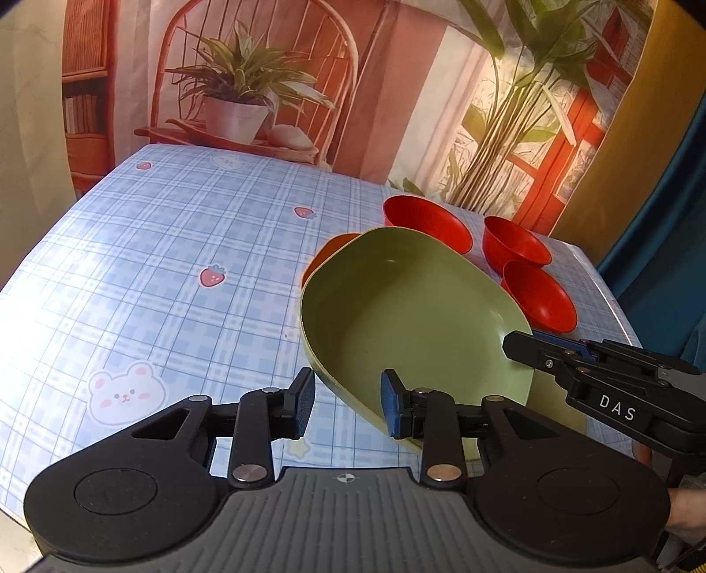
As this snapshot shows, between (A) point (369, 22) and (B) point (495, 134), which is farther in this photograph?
(B) point (495, 134)

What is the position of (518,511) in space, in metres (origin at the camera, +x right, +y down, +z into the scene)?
(0.031, 0.039, 0.044)

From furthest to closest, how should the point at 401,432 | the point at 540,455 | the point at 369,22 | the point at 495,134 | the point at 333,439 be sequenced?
the point at 495,134 > the point at 369,22 > the point at 333,439 > the point at 401,432 > the point at 540,455

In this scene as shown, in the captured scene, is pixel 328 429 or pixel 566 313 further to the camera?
pixel 566 313

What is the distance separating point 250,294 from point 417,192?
1.488ft

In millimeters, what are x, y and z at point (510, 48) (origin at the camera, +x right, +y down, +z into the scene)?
(276, -417, 389)

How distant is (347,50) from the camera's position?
0.44 meters

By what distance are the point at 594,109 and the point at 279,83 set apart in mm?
591

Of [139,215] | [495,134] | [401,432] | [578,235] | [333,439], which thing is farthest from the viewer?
[578,235]

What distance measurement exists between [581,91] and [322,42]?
47.4 centimetres

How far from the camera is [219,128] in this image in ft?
1.80

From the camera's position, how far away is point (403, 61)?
44.3cm

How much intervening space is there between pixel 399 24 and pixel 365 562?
601 millimetres

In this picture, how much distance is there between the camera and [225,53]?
439 millimetres

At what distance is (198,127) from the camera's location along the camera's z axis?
0.55 metres

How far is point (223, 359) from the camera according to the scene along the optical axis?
237mm

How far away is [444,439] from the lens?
7.1 centimetres

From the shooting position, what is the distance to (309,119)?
0.54 meters

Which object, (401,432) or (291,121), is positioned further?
(291,121)

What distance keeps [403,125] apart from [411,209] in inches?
9.31

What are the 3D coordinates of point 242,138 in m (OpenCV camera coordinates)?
(-0.200, -0.298, 0.560)

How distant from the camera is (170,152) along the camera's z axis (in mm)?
439

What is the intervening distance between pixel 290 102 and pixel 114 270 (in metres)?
0.42
